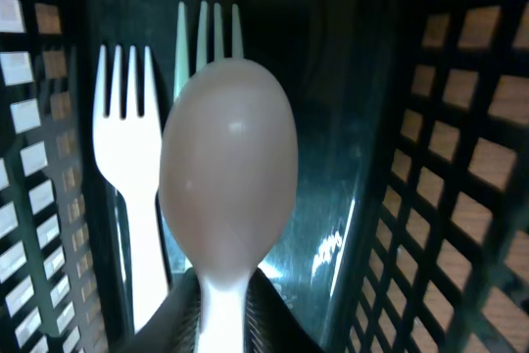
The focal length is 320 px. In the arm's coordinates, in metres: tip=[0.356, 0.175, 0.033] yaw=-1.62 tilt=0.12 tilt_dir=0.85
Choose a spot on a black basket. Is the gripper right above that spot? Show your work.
Black basket: at (460, 147)
Where the gripper would land: (222, 289)
Gap right in the picture ≈ 0.054 m
Gap up in the picture ≈ 0.047 m
Picture right, in the arm's axes = (cos(yaw), sin(yaw)) = (cos(-1.62), sin(-1.62)) = (-0.049, -0.999)
Picture up, in the arm's axes = (-sin(yaw), cos(yaw)) = (0.999, -0.049)
Move = gap right * picture right + gap up * picture up = 0.054 * (-0.049, -0.999) + 0.047 * (0.999, -0.049) = (0.044, -0.056) m
New position = tip + move = (0.356, 0.175) + (0.044, -0.056) = (0.400, 0.119) m
Length of the move = sqrt(0.044^2 + (-0.056)^2) = 0.071 m
Lined up (within 0.02 m)? 0.071 >= 0.02, so no
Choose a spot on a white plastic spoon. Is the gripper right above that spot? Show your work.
White plastic spoon: at (225, 176)
Where the gripper would land: (222, 289)
Gap right in the picture ≈ 0.001 m
Gap up in the picture ≈ 0.037 m
Picture right, in the arm's axes = (cos(yaw), sin(yaw)) = (cos(-1.62), sin(-1.62)) = (-0.049, -0.999)
Picture up, in the arm's axes = (-sin(yaw), cos(yaw)) = (0.999, -0.049)
Move = gap right * picture right + gap up * picture up = 0.001 * (-0.049, -0.999) + 0.037 * (0.999, -0.049) = (0.037, -0.003) m
New position = tip + move = (0.356, 0.175) + (0.037, -0.003) = (0.393, 0.172) m
Length of the move = sqrt(0.037^2 + (-0.003)^2) = 0.037 m
Lined up (within 0.02 m)? 0.037 >= 0.02, so no
